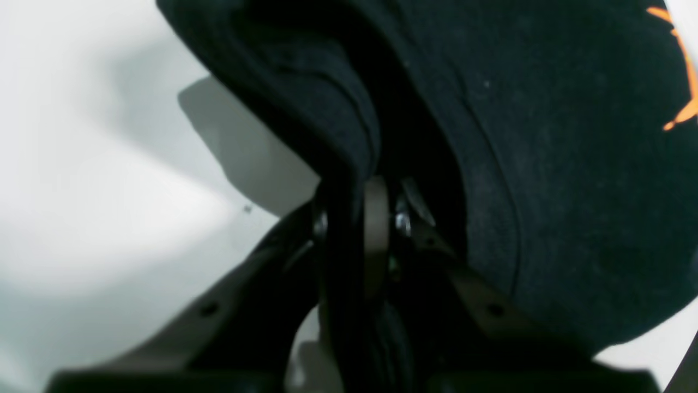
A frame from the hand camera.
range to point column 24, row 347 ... 0.100 metres
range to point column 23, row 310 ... 0.100 metres
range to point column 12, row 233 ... 0.098 metres
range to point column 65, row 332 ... 0.103 metres
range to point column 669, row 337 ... 0.165 metres
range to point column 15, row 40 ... 0.095 metres
